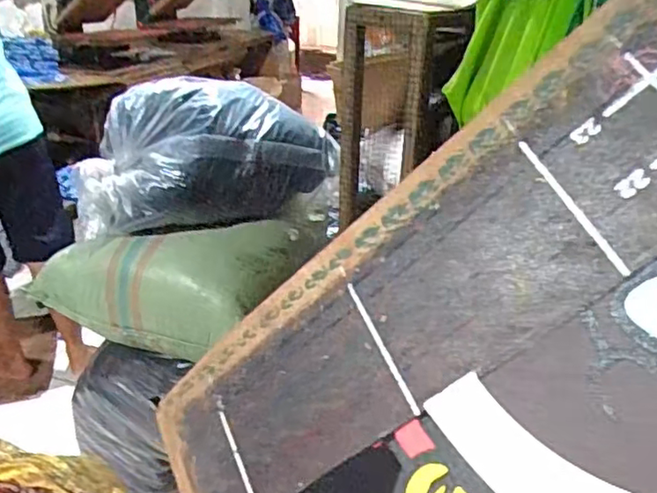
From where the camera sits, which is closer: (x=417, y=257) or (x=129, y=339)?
(x=417, y=257)

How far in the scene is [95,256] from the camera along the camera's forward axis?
1.456m

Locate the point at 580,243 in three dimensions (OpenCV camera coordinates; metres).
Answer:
(0.096, -0.001, 0.241)

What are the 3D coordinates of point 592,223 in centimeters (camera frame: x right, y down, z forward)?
(10.0, -0.9, 24.0)

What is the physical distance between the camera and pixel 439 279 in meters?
0.273

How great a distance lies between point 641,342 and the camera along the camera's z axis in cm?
22.2

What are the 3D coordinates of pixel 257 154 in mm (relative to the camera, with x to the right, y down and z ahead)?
(-160, -207, 1430)

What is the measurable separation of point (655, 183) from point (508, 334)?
77mm

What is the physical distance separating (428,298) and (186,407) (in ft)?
0.513

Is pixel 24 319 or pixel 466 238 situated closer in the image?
pixel 466 238

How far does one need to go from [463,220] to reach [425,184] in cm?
2.6

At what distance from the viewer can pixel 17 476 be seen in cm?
77.6

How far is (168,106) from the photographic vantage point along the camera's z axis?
146.4 centimetres

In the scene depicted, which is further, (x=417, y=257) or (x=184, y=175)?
(x=184, y=175)

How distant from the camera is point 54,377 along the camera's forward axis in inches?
93.72

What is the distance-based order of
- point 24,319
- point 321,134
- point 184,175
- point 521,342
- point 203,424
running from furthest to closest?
point 24,319 → point 321,134 → point 184,175 → point 203,424 → point 521,342

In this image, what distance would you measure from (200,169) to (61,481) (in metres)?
0.733

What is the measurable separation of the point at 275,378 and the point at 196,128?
115.4 cm

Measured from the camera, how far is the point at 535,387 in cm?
24.0

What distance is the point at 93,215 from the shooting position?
1.416m

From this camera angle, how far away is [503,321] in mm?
252

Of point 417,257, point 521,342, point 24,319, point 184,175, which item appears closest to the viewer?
point 521,342

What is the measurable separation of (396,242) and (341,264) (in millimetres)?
31
